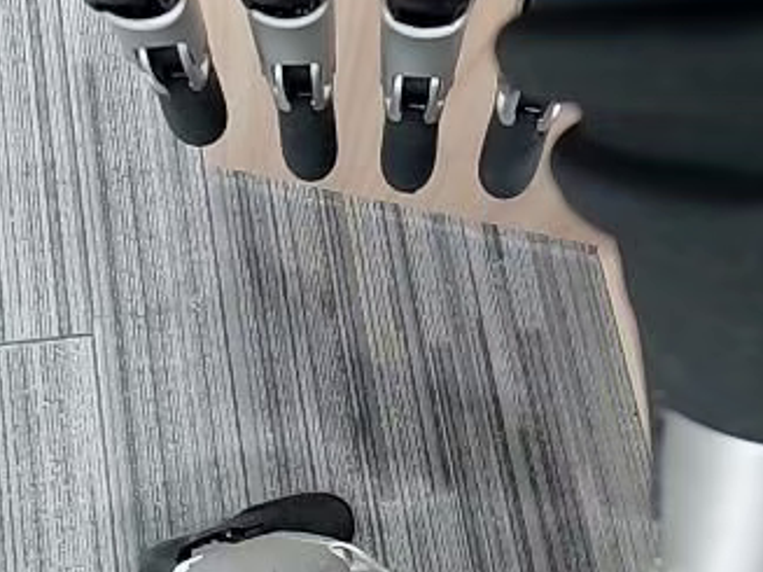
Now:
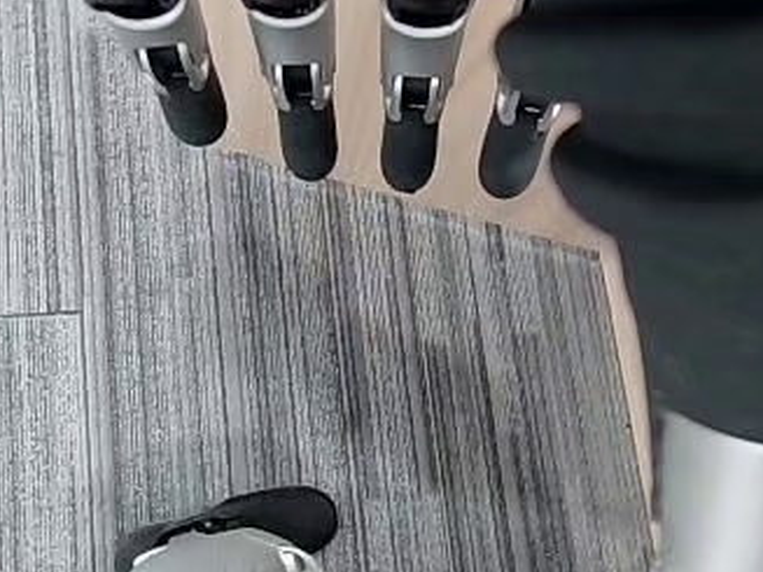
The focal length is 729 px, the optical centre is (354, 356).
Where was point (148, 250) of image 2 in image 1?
[154, 271]
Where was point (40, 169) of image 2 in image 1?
[46, 198]
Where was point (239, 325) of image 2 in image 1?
[246, 337]
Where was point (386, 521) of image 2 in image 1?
[402, 522]
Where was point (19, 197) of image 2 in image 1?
[27, 226]
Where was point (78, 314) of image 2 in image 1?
[89, 336]
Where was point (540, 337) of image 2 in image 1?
[543, 332]
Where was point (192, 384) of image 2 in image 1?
[204, 398]
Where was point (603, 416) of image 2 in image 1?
[610, 407]
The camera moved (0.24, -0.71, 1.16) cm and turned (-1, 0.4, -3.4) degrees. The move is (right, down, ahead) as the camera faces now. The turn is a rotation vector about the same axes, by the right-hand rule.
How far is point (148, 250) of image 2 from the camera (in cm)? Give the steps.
In image 1: (154, 271)
Lens distortion: small
With the camera's turn undone = (154, 271) rotated by (1, -0.4, 3.4) degrees = (154, 246)
Shift in x = 154 - 148 = 6 px, too small to triangulate
Depth by eye ≈ 64.5 cm
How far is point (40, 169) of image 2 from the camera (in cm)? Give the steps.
In image 1: (46, 198)
Lens distortion: small
With the camera's turn undone = (46, 198) rotated by (1, -0.4, 3.4) degrees = (49, 166)
Shift in x = 49 - 40 = 9 px, too small to triangulate
Depth by eye ≈ 64.0 cm
